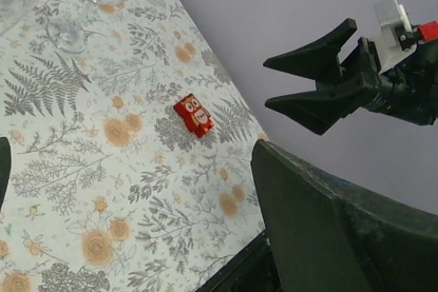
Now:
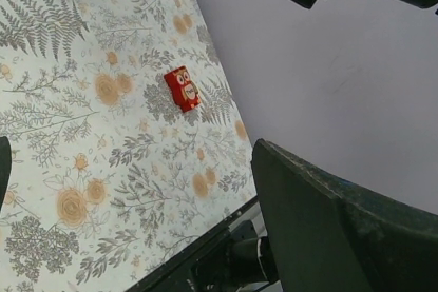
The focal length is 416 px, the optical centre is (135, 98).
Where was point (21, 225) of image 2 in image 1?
[51, 272]
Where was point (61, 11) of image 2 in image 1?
[62, 70]
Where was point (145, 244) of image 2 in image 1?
[177, 271]
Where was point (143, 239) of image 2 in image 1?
[174, 267]
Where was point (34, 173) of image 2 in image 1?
[56, 222]
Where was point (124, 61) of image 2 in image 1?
[130, 102]
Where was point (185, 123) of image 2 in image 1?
[202, 148]
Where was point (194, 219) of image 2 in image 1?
[227, 239]
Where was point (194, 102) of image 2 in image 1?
[207, 126]
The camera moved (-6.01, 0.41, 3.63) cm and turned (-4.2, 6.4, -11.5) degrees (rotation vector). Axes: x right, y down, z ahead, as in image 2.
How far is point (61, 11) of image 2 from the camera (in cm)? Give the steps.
In image 1: (62, 70)
Lens distortion: small
Corrected for the turn = (62, 70) rotated by (4.2, -6.4, 11.5) degrees = (23, 19)
Shift in x = 23 − 61 = -38 px
Pixels from centre = 23 − 135 = -112 px
Depth = (focal length × move right − pixels from centre × move ahead) / shift = (416 × (-6.01) − (-112) × 3.63) / (-38) = (-2500.16 − (-406.56)) / (-38) = -2093.6 / (-38) = 55.1 cm
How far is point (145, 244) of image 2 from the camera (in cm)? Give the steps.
In image 1: (177, 271)
Lens distortion: small
Corrected for the turn = (177, 271) rotated by (4.2, -6.4, 11.5) degrees = (99, 236)
Shift in x = 99 − 145 = -46 px
Pixels from centre = 99 − 135 = -36 px
Depth = (focal length × move right − pixels from centre × move ahead) / shift = (416 × (-6.01) − (-36) × 3.63) / (-46) = (-2500.16 − (-130.68)) / (-46) = -2369.48 / (-46) = 51.5 cm
